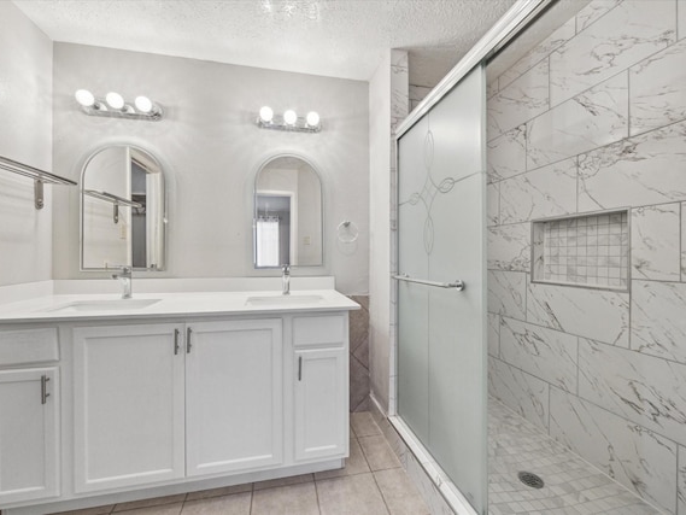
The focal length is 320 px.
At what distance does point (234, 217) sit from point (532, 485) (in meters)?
2.18

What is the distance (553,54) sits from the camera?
1875 millimetres

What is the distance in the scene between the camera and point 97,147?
189 centimetres

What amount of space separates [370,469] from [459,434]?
0.63 m

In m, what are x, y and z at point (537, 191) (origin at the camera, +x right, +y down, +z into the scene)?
(1.20, -0.41, 1.97)

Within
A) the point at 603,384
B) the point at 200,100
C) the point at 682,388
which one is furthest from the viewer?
the point at 200,100

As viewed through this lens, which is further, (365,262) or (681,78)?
(365,262)

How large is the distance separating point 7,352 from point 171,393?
65cm

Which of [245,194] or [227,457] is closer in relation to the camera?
[227,457]

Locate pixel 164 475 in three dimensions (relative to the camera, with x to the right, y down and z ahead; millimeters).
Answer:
(-802, 978, 1404)

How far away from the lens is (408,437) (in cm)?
171

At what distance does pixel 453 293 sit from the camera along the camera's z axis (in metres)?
1.38

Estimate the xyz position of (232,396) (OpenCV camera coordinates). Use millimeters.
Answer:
(-521, 649, 1470)

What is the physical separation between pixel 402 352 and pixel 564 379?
2.95 ft

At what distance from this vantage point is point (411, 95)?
2343 mm

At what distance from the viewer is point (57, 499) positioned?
131cm

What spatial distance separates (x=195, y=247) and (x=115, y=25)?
129 centimetres

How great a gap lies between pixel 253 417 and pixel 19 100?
2.00 m

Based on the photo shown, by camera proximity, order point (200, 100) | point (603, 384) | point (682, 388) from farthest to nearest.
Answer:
point (200, 100) → point (603, 384) → point (682, 388)

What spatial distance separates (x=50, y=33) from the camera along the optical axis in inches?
69.9

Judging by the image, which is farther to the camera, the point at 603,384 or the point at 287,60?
the point at 287,60

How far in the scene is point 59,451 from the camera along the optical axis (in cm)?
131

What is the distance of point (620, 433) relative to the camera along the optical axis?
1.49 m
